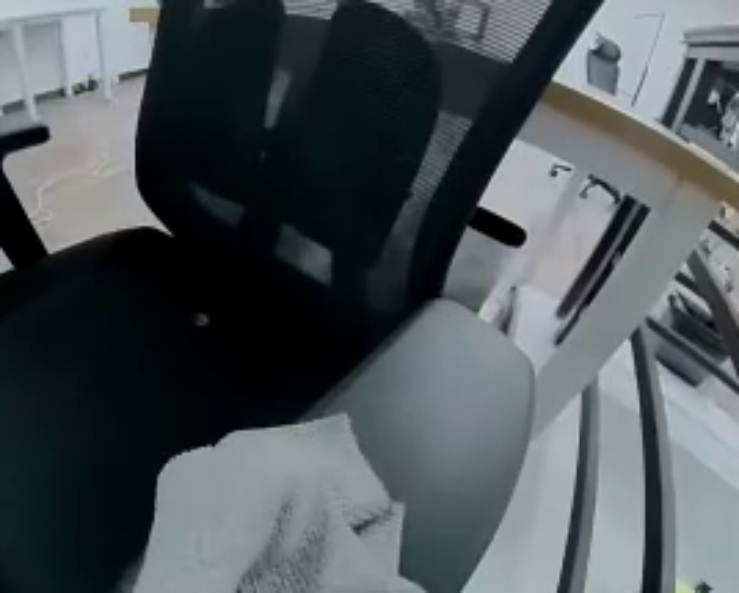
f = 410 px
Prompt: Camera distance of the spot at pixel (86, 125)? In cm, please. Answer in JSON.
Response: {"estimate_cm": 229.9}

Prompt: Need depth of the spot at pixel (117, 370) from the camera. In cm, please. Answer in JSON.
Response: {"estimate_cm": 35.3}

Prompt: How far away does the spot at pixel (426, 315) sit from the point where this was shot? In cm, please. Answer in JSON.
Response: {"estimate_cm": 23.7}

